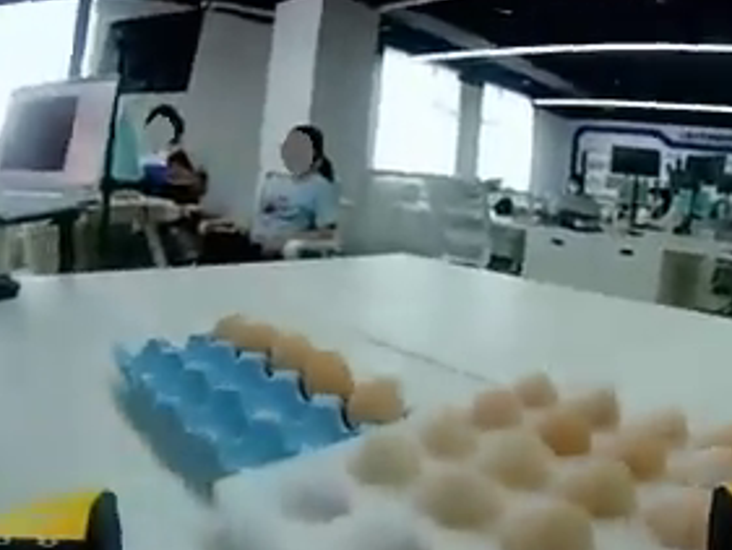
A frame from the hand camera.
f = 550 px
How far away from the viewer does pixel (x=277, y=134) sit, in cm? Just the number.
476
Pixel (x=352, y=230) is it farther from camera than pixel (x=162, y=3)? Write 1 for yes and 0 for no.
0
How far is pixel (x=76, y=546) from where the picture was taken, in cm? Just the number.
9
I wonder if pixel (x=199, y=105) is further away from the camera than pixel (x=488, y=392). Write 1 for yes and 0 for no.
1
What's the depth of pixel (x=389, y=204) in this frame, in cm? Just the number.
237
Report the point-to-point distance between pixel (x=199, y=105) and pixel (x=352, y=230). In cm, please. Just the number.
328
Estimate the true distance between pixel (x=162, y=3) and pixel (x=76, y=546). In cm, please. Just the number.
542
